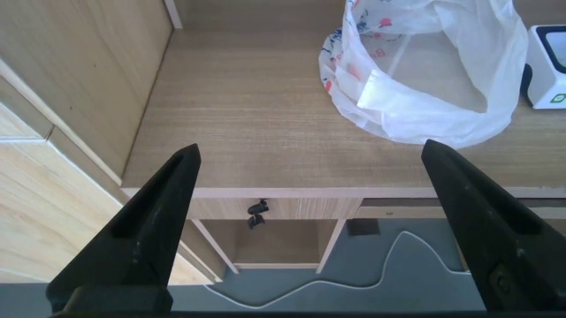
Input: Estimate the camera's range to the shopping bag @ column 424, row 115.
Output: 29.4 centimetres.
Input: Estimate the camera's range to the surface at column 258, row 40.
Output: 50.4 centimetres.
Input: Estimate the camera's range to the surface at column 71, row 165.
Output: 29.3 centimetres.
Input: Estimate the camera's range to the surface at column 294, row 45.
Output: 49.6 centimetres.
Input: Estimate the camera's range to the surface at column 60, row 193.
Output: 34.3 centimetres.
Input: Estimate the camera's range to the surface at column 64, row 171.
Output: 30.2 centimetres.
